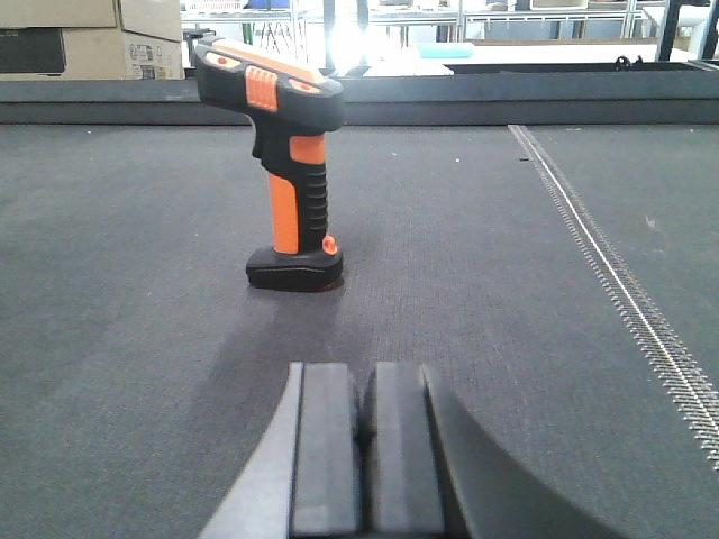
Prompt: Verify: pixel (144, 389) has smaller depth from the camera than pixel (224, 522). Format: JSON
Response: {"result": false}

Prompt: Depth to pixel (116, 441), please. In mm, please. Format: JSON
Response: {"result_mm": 306}

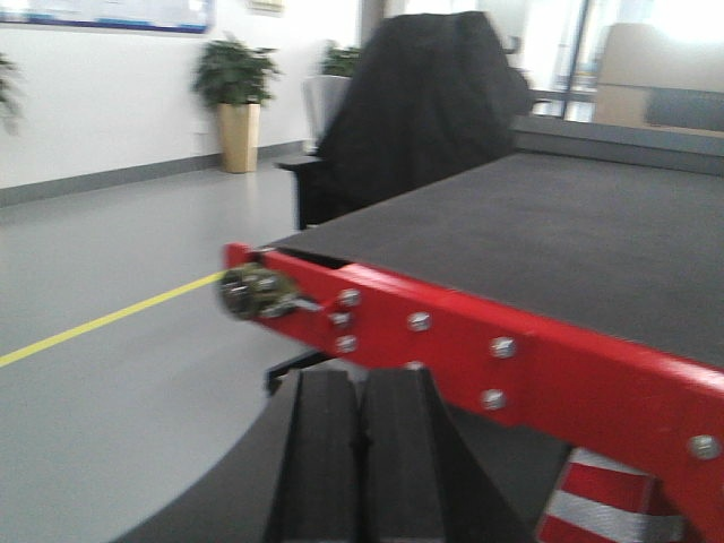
Prompt: Verify: pixel (204, 350) has smaller depth from the camera than pixel (326, 397). Format: JSON
Response: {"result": false}

Prompt: Depth to pixel (316, 307), please. In mm, please. Format: JSON
Response: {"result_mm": 600}

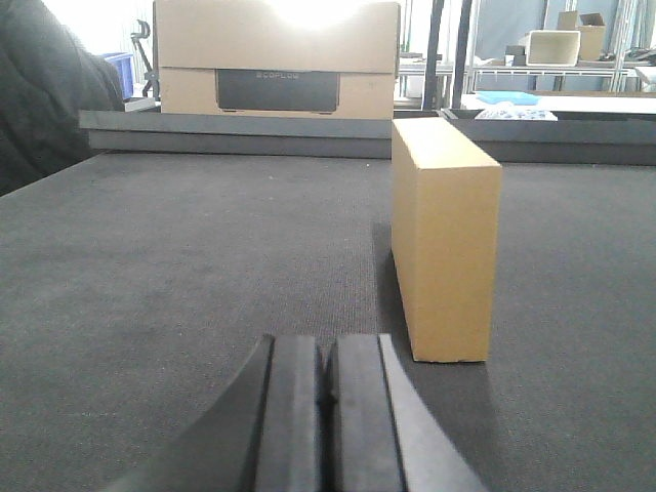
Prompt: Verify: pixel (476, 231) has smaller depth from the camera than pixel (221, 408). Format: JSON
Response: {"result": false}

Prompt: Depth to pixel (271, 82), please. In mm, please. Format: JSON
Response: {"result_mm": 1013}

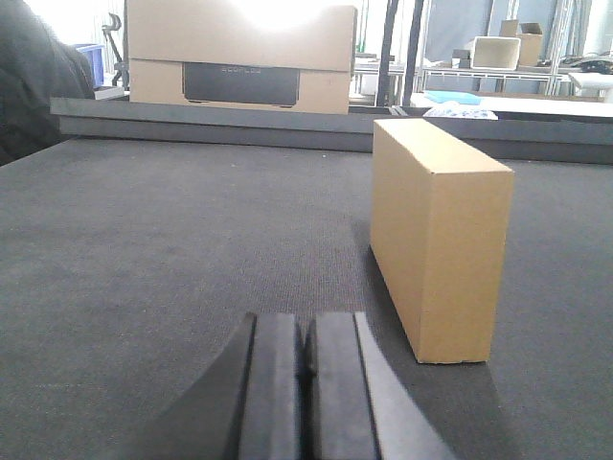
Prompt: Verify: pixel (219, 377) has smaller depth from the camera than pixel (409, 217). Format: JSON
Response: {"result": true}

Prompt: Depth to pixel (29, 198), please. In mm, please. Format: JSON
Response: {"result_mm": 676}

